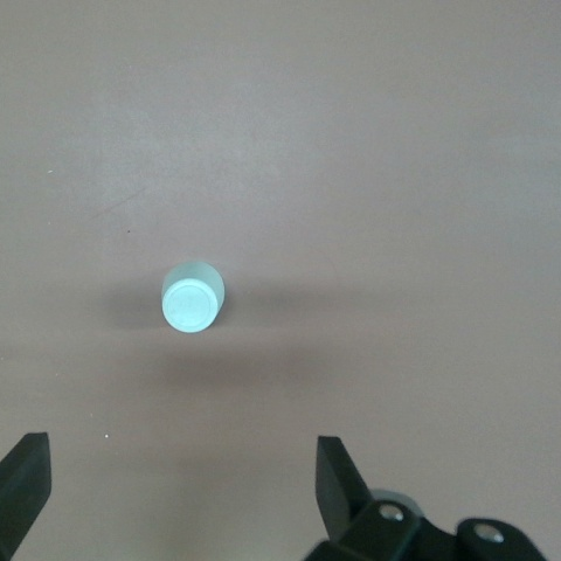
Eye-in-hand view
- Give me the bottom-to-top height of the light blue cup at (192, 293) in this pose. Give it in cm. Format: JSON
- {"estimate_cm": 8.9}
